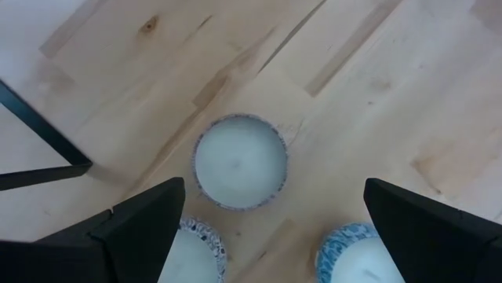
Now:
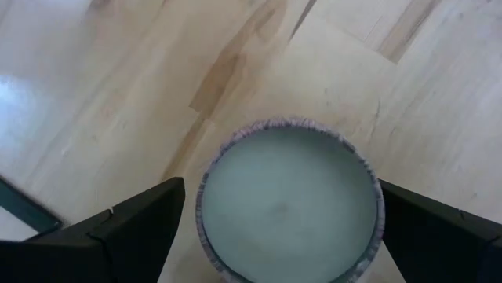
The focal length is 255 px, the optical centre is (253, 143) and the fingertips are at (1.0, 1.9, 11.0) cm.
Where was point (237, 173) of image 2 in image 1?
[217, 140]
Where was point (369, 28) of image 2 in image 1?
[302, 75]
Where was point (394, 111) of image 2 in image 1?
[310, 123]
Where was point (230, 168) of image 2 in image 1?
[214, 137]
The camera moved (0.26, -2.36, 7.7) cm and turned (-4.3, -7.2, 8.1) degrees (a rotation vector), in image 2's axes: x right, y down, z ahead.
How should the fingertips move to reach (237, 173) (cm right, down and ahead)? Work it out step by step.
Same point in image 1: (217, 140)
Lens distortion: small
Without the rotation = (217, 140) rotated by (4.3, 7.2, -8.1) degrees = (248, 124)
Parallax in y = 124 - 173 = -49 px
Pixels from centre = 124 - 143 = -19 px
Depth = (focal length * move down - pixels from centre * move ahead) / parallax = (255 * (-2.36) - (-19) * 7.7) / (-49) = (-601.8 - (-146.3)) / (-49) = -455.5 / (-49) = 9.3 cm
Right of the camera = (x - centre x) * depth / focal length = (237 - 253) * 9.3 / 255 = -0.6 cm
Down from the camera = (y - centre y) * depth / focal length = (173 - 143) * 9.3 / 255 = 1.1 cm
Offset = (right, down, depth) - fingertips = (-0.6, 1.1, 9.3) - (1.0, 1.9, 11.0) = (-1.6, -0.8, -1.7) cm
Between the fingers? maybe
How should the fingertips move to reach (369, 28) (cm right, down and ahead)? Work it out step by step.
Same point in image 1: (302, 75)
Lens distortion: small
Without the rotation = (302, 75) rotated by (4.3, 7.2, -8.1) degrees = (326, 43)
Parallax in x = 326 - 369 = -43 px
Pixels from centre = 326 - 253 = 73 px
Depth = (focal length * move right - pixels from centre * move ahead) / parallax = (255 * 0.26 - 73 * 7.7) / (-43) = (66.3 - 562.1) / (-43) = -495.8 / (-43) = 11.5 cm
Right of the camera = (x - centre x) * depth / focal length = (369 - 253) * 11.5 / 255 = 5.2 cm
Down from the camera = (y - centre y) * depth / focal length = (28 - 143) * 11.5 / 255 = -5.2 cm
Offset = (right, down, depth) - fingertips = (5.2, -5.2, 11.5) - (1.0, 1.9, 11.0) = (4.2, -7.1, 0.5) cm
Between the fingers? no
